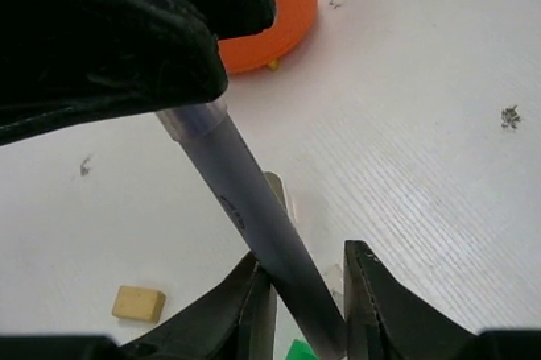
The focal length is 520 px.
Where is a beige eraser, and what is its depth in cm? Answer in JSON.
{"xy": [139, 305], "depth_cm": 36.7}
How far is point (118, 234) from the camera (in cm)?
41.3
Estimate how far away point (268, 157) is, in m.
0.418
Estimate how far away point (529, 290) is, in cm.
32.9
